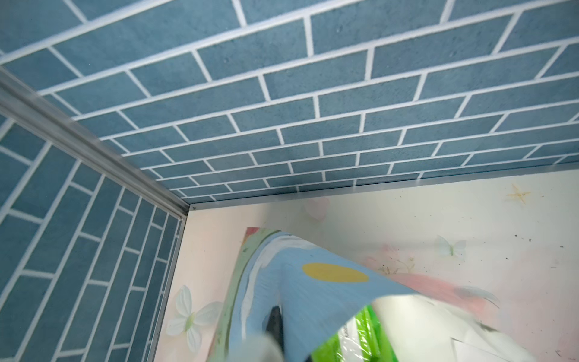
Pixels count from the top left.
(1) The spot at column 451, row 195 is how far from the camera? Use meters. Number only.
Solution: 0.371
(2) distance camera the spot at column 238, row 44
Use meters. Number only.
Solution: 0.216
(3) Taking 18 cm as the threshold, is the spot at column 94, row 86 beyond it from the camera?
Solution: Yes
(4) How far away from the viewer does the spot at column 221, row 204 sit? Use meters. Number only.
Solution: 0.507
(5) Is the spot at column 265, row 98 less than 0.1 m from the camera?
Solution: No
